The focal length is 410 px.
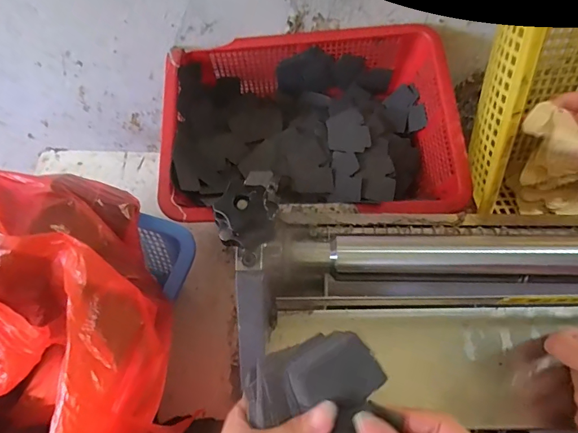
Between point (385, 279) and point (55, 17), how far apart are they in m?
0.557

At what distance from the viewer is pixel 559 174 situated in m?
0.592

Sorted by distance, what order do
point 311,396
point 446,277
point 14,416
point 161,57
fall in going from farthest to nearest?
point 161,57 > point 14,416 > point 446,277 > point 311,396

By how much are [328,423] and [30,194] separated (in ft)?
1.219

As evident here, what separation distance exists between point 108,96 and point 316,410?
2.142 ft

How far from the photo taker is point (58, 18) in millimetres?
562

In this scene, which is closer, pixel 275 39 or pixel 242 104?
pixel 275 39

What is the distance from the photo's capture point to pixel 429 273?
0.370 metres

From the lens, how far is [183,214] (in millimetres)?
508

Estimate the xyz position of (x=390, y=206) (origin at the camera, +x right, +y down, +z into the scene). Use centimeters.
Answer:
(12.7, -1.3, 50.8)

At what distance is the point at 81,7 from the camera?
552 millimetres

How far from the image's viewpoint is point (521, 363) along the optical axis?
0.355m

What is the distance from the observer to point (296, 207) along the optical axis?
1.664 feet

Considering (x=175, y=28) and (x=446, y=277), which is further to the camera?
(x=175, y=28)

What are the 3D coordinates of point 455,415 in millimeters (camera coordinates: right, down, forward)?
(143, 171, 351)

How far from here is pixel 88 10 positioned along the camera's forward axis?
55.8 cm

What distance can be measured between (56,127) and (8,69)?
154 millimetres

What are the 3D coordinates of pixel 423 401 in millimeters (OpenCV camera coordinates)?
(119, 164, 362)

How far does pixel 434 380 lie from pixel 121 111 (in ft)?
2.215

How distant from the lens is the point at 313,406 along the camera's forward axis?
261 mm

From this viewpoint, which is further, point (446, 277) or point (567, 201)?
point (567, 201)

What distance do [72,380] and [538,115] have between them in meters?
0.461

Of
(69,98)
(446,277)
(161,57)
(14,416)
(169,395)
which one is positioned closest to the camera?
(446,277)
